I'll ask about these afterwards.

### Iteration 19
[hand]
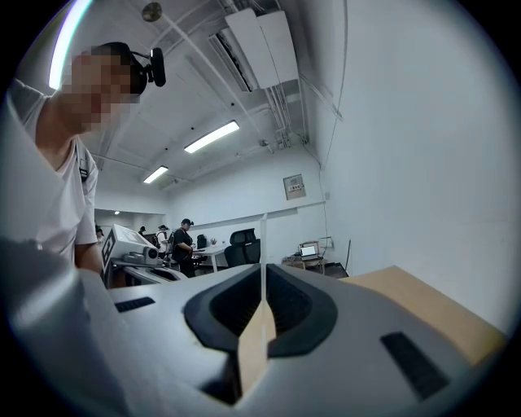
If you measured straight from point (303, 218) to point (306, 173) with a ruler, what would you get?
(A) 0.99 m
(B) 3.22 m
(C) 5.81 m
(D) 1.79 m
A
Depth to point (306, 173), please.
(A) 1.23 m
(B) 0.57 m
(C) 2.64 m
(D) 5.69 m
C
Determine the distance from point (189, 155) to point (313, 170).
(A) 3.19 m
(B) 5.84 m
A

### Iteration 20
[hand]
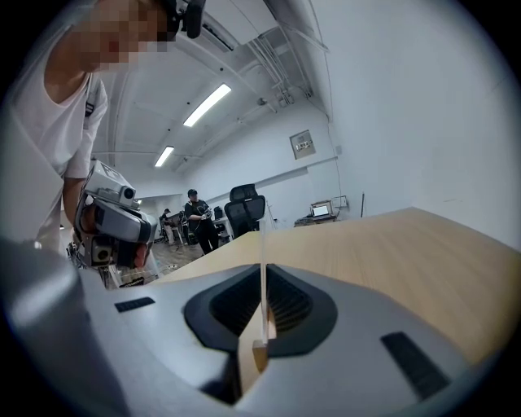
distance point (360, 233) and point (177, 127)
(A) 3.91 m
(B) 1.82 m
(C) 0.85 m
A
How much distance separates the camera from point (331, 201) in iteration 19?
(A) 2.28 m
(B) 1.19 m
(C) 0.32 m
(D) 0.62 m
A
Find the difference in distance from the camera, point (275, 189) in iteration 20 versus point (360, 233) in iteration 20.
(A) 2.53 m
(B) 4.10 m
A
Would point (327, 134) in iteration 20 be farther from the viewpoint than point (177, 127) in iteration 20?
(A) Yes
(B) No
B
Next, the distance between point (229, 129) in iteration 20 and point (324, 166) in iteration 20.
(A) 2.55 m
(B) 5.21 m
A
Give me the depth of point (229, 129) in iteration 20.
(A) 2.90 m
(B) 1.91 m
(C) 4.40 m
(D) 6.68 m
A
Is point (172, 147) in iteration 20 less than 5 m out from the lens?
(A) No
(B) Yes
B
